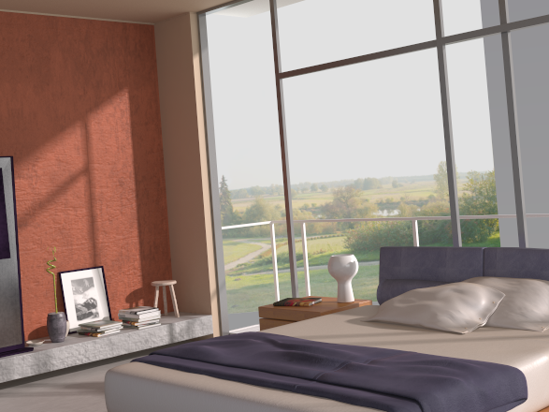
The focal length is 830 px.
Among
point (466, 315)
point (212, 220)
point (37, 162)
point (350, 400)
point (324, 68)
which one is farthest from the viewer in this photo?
point (212, 220)

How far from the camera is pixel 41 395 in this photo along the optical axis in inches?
249

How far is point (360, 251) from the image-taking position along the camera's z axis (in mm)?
25160

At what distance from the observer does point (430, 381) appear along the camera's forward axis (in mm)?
3529

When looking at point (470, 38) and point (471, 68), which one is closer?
point (470, 38)

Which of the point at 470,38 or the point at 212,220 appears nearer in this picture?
the point at 470,38

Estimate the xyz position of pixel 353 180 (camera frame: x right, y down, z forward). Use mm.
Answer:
(2394, -782, 25093)

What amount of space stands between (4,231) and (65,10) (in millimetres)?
2115

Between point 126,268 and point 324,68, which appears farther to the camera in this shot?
point 126,268

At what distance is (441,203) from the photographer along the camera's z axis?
997 inches

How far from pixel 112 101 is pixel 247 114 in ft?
55.9

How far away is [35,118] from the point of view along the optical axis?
729cm

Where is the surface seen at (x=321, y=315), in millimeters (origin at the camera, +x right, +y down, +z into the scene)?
(320, 746, 5763)

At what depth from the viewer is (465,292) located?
4925mm

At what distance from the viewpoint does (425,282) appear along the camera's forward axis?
5512mm

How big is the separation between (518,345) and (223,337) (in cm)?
165

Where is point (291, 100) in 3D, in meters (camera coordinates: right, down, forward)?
(0.51, -3.17, 24.89)

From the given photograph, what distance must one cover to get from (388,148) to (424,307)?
20.5 meters

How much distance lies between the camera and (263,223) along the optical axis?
8.40m

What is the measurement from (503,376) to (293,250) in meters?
3.66

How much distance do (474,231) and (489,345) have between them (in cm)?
2172

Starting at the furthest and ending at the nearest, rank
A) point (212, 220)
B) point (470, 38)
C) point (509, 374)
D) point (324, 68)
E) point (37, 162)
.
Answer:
point (212, 220)
point (37, 162)
point (324, 68)
point (470, 38)
point (509, 374)

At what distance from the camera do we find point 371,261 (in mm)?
25199
